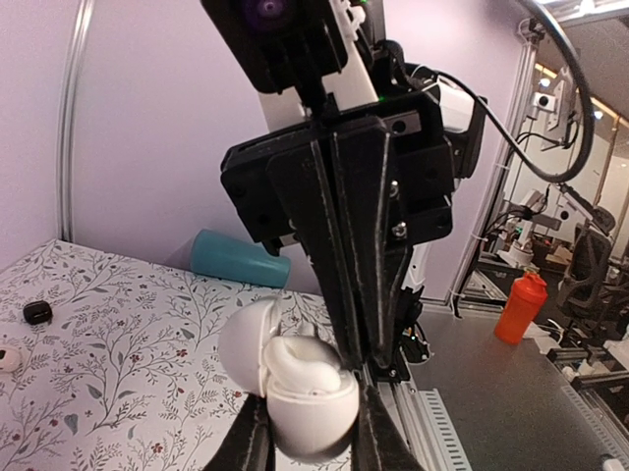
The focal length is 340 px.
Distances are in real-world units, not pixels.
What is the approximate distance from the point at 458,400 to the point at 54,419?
1.971 feet

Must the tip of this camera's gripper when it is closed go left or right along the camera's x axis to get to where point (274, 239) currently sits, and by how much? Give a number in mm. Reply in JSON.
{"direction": "left", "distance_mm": 19}

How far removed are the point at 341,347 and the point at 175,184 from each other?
702 millimetres

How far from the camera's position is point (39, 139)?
1.810ft

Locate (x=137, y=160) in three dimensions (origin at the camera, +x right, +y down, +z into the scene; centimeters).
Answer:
(-39.6, -16.0, 67.9)

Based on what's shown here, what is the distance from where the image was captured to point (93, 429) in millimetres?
295

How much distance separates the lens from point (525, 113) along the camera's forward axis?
649mm

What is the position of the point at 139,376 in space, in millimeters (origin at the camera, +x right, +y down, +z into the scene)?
(-244, 205, 400)

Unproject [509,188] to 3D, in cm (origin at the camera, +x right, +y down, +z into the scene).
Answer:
(47.3, -10.1, 70.4)

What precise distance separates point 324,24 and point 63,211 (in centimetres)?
86.6

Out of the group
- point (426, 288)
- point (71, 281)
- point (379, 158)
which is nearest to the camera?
point (379, 158)

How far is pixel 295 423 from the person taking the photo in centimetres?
6.9

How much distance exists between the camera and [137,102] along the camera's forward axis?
635 millimetres

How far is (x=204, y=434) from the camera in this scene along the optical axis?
1.136ft

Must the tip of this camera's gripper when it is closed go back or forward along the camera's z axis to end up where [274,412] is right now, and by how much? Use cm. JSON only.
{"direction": "back", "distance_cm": 2.3}

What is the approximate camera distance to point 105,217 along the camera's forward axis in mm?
719

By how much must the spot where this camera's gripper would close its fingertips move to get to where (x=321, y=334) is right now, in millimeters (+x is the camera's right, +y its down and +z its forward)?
(18, 141, 514)

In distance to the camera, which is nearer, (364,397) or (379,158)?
(364,397)

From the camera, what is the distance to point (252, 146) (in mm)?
143

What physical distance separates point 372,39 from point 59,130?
776 mm

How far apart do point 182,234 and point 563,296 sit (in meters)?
2.637

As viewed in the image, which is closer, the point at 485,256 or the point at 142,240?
the point at 142,240

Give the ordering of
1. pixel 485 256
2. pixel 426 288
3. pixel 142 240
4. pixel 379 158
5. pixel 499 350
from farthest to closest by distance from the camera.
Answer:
pixel 485 256 → pixel 426 288 → pixel 142 240 → pixel 499 350 → pixel 379 158

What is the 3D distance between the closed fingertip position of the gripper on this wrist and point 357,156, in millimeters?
81

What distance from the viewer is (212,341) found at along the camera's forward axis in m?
0.516

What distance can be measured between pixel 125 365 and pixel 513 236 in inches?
56.88
